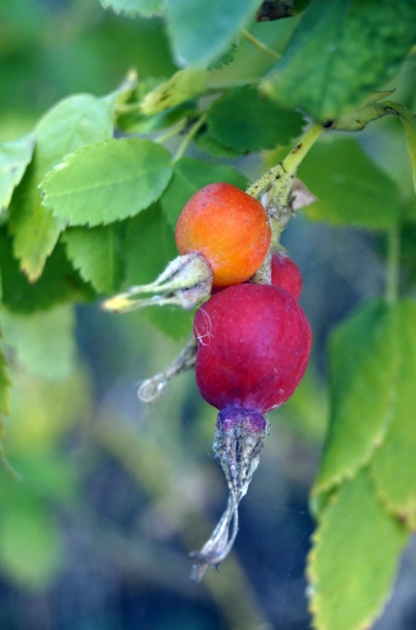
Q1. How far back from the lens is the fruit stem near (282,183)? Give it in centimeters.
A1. 11.2 cm

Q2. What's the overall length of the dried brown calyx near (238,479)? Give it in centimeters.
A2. 1.9 cm

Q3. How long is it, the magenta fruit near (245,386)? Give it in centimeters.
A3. 3.2 cm

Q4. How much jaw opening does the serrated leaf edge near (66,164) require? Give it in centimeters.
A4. 1.0 cm

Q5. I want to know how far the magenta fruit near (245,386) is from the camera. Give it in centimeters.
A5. 10.4 cm

